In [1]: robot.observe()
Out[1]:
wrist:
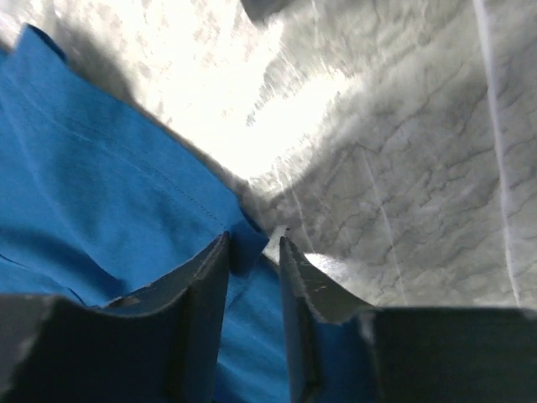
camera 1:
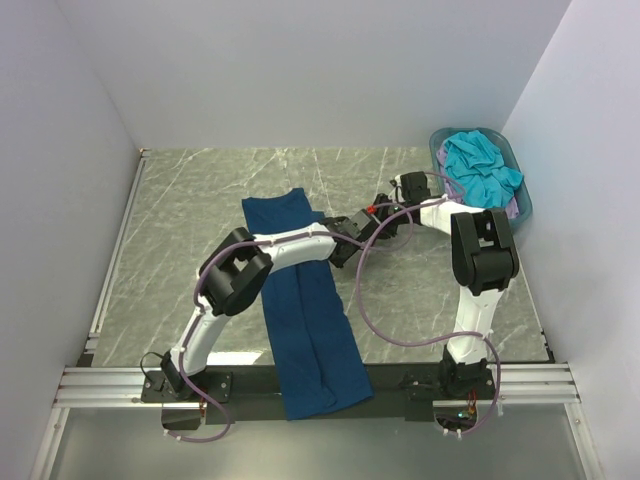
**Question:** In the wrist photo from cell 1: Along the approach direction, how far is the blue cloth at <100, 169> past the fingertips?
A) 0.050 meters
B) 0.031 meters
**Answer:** B

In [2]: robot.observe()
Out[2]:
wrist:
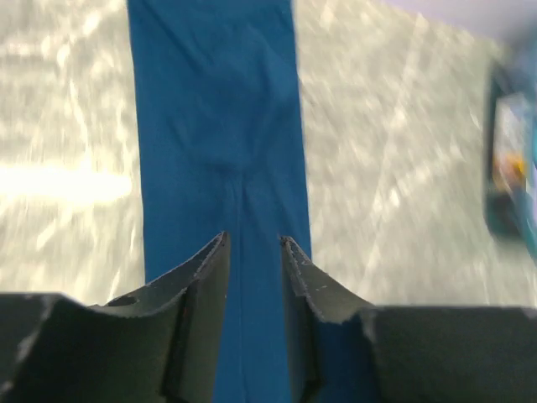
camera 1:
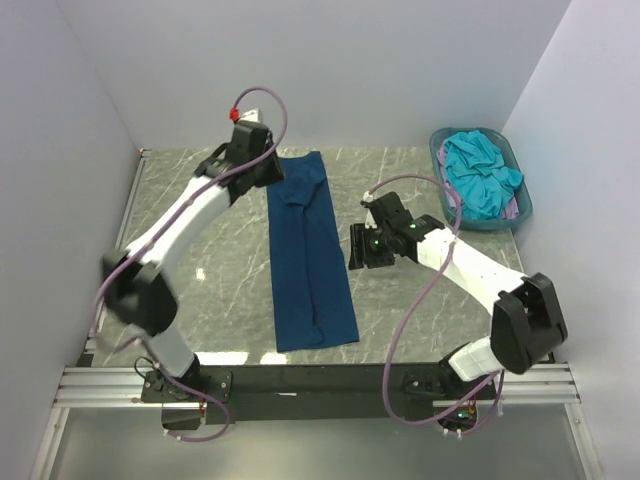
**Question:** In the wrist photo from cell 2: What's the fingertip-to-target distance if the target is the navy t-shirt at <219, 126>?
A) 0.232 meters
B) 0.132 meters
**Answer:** A

